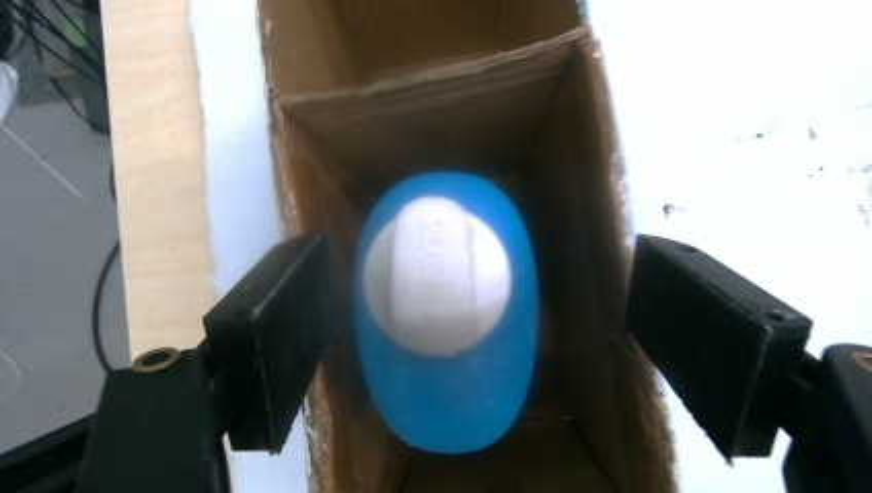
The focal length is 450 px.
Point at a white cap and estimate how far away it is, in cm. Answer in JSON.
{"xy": [443, 317], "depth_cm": 9.1}
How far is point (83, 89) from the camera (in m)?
1.007
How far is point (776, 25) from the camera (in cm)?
28.9
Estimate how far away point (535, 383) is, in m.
0.270
